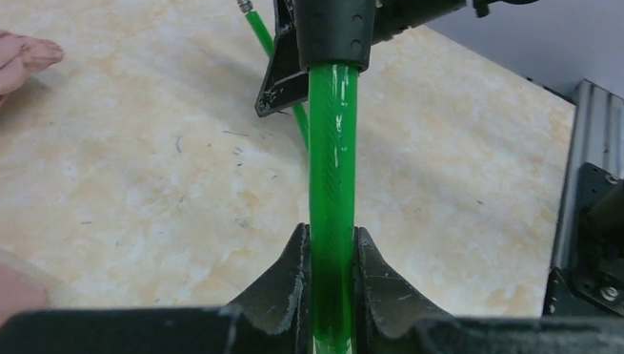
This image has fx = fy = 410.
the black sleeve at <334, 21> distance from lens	92 millimeters.
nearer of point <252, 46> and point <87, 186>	Point <87, 186>.
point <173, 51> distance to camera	466 millimeters.
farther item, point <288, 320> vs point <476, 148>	Point <476, 148>.
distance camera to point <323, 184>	103 millimeters.
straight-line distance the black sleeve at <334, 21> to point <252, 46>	434 millimeters.
